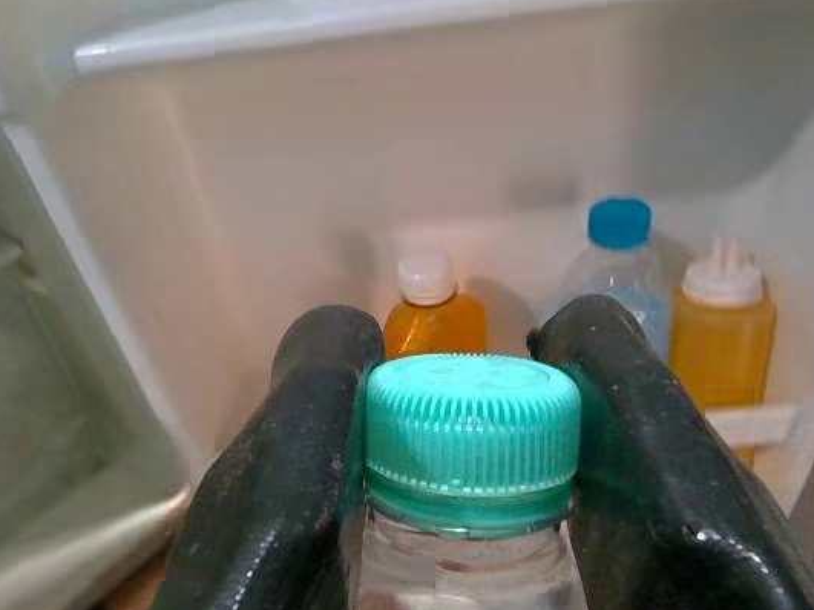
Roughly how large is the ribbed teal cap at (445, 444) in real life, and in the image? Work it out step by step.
Physical span ≈ 2.6 cm
Opposite edges: (367, 442), (577, 448)
Span in the image = sqrt((577 - 367)^2 + (448 - 442)^2) = 210 px
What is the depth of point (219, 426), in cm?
34.0
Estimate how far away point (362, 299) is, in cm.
36.3
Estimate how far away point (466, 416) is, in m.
0.072
